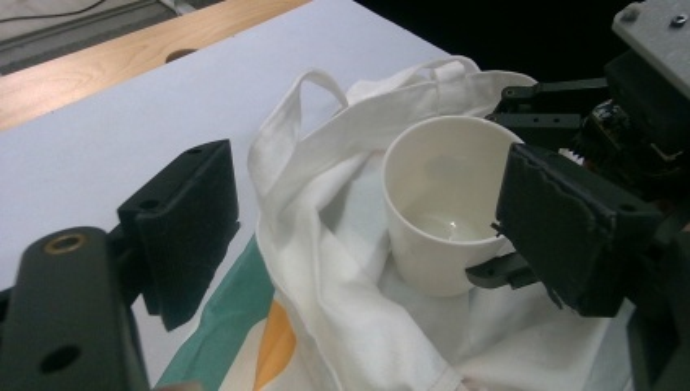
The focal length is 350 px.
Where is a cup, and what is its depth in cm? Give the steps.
Position in the image: (446, 157)
Endpoints: (434, 295), (457, 116)
Apparent size = √((457 - 434)² + (295 - 116)²) = 180 px
Real size ≈ 11.3 cm
Depth = focal length × real size / apparent size = 350 × 11.3 / 180 = 22.0 cm
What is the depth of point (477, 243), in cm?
16.0
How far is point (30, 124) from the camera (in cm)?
29.3
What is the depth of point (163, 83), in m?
0.346
